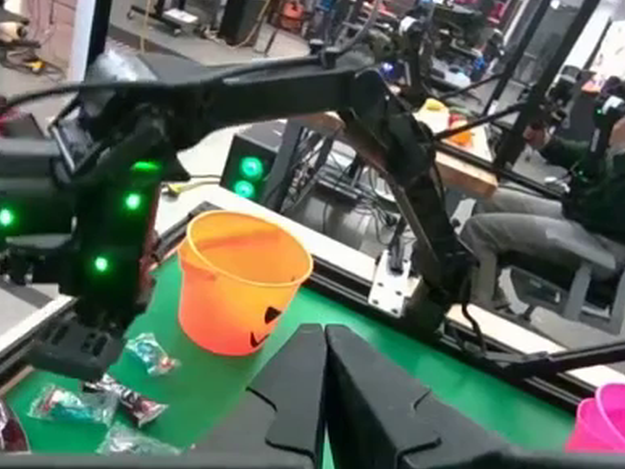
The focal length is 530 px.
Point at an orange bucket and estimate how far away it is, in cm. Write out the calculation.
Pixel: (247, 264)
Edge pixels: (190, 338), (267, 222)
Size in pixels = √((267 - 190)² + (338 - 222)²) = 139 px
Actual size ≈ 17.3 cm
Distance from the camera = focal length · actual size / size in pixels = 530 · 17.3 / 139 = 66.0 cm
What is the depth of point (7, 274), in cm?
41.3
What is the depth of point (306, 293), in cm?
75.8
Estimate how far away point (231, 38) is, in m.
5.436
